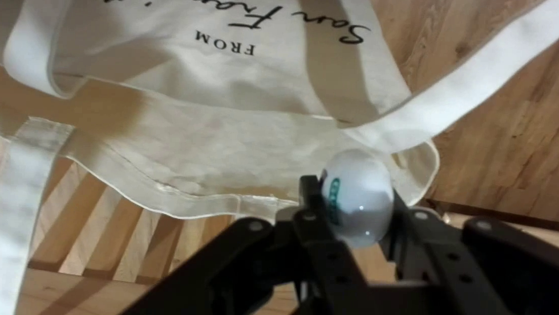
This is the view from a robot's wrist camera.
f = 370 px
Input: Taking 50cm as the threshold, is the spot at (506, 18) beyond it from the camera? Return JSON.
Output: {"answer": true}
Input: Looking at this photo, what's the depth of the spot at (92, 101), in cm? Return JSON.
Output: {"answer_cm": 31.0}
Input: Roughly how far is the spot at (506, 18) from the spot at (525, 214) in the actual scene, in cm? Return JSON.
Output: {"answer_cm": 70.4}
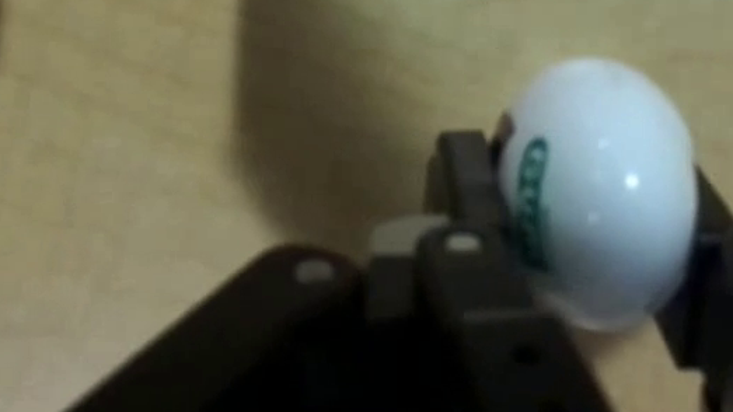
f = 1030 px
Input: Taking 6cm as the threshold, is the spot at (488, 348) beyond it from the camera? Return JSON.
Output: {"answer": true}
Input: Looking at this photo, what's the depth of the spot at (723, 394), in cm? Return JSON.
Output: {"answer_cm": 13.7}
Input: Roughly how far is the spot at (723, 394) from the spot at (81, 122) in the actual scene, in cm? Return JSON.
Output: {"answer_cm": 10.8}
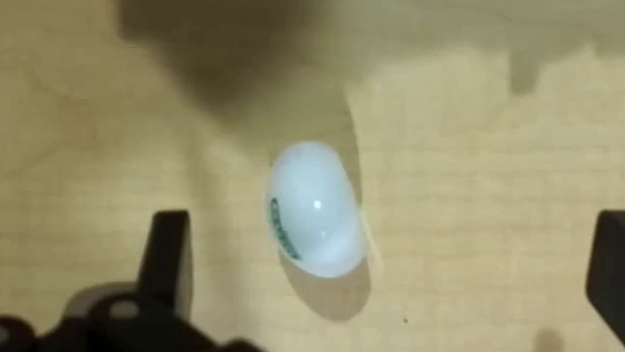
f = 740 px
Input: Taking 9.5cm as the threshold, is the spot at (55, 72) beyond it from the camera? Return JSON.
Output: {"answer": true}
Input: Looking at this photo, what's the depth of the spot at (471, 18), in cm? Return JSON.
Output: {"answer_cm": 23.4}
Input: Roughly how far is the spot at (490, 351) from the spot at (4, 187) in the actual scene, in cm? Return JSON.
Output: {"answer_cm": 16.5}
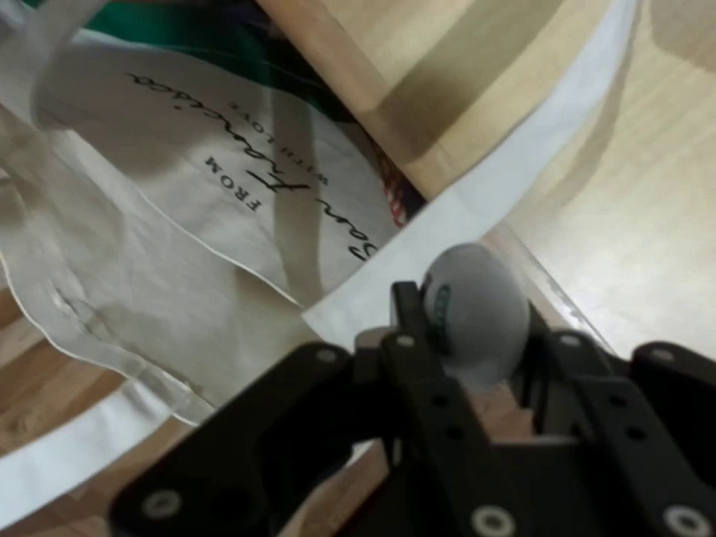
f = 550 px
Input: Taking 6.3cm as the threshold, is the spot at (186, 465) beyond it from the camera? Return JSON.
Output: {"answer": true}
Input: Looking at this photo, what's the depth of the spot at (225, 65), in cm? Return JSON.
Output: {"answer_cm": 41.1}
Input: Roughly how far is the spot at (225, 112) from the spot at (33, 293) in the actual scene, in cm? Return JSON.
Output: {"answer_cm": 15.7}
